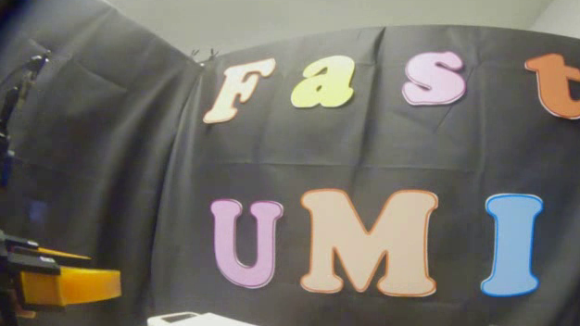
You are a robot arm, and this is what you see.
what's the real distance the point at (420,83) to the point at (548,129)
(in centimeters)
39.5 centimeters

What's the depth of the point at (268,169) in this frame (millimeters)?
900 millimeters

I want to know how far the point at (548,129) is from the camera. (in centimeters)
55.1 centimeters

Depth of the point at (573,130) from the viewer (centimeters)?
51.3 centimeters

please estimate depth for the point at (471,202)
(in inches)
24.0 inches

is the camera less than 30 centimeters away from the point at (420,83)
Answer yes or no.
no

